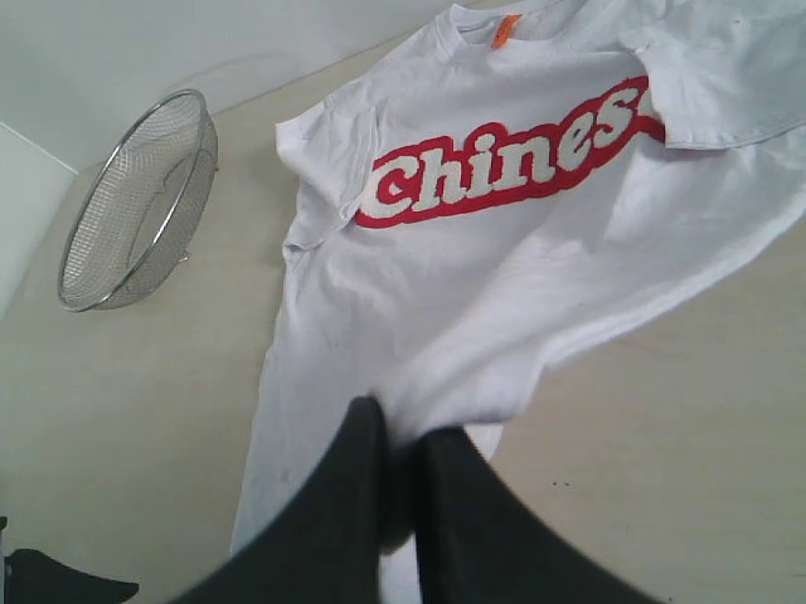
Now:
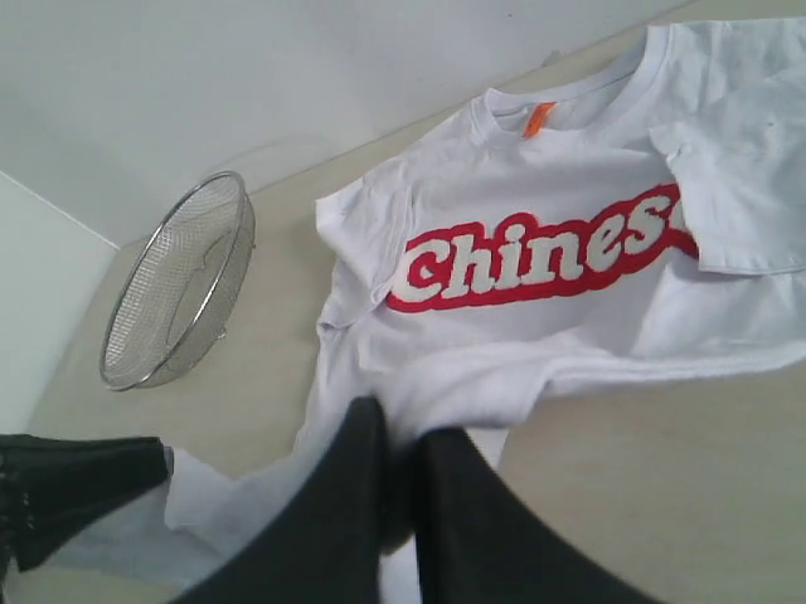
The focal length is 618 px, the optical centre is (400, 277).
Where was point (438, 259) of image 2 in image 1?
[407, 175]
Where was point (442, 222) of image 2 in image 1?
[410, 138]
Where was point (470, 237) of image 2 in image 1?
[439, 151]
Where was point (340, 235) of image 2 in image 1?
[303, 159]
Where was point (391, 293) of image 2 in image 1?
[359, 211]
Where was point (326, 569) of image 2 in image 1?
on the gripper
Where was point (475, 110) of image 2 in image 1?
[439, 26]
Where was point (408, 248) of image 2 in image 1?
[375, 167]
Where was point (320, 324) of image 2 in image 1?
[286, 246]
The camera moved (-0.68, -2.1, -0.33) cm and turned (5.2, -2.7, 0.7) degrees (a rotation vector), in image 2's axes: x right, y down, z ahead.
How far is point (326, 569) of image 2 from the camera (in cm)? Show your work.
In image 1: it moves with the camera, so can't triangulate
Depth ≈ 6.5 cm
